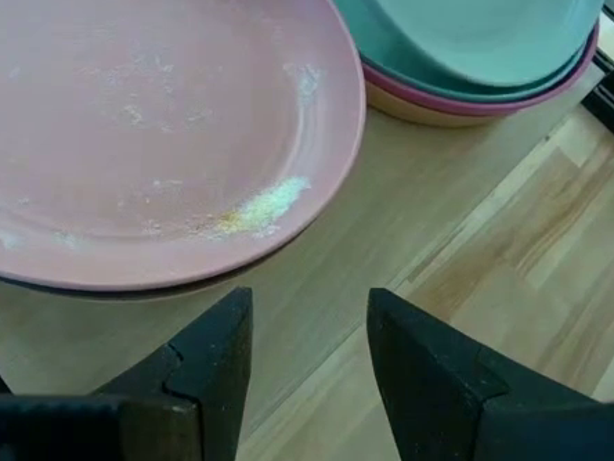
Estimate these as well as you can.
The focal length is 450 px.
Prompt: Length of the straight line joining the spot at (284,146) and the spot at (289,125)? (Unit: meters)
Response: 0.012m or so.

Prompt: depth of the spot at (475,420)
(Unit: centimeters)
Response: 6.3cm.

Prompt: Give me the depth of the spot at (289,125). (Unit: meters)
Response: Close to 0.198m.

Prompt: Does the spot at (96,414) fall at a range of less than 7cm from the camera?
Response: yes

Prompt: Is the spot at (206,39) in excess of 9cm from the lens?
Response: yes

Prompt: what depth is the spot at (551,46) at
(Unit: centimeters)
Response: I'd estimate 27.3cm.

